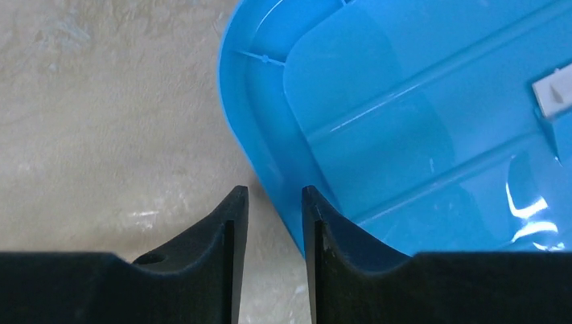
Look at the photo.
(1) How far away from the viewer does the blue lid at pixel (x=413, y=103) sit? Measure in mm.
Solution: 141 mm
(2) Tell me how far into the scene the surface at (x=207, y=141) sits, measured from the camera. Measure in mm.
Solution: 156 mm
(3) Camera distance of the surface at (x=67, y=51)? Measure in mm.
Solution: 151 mm
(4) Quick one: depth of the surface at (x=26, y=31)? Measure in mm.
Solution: 150 mm
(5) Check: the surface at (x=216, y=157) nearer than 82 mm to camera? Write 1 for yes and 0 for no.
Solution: 0
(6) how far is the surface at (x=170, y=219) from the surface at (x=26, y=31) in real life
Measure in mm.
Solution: 107 mm
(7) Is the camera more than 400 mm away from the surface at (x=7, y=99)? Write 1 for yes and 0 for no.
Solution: 0
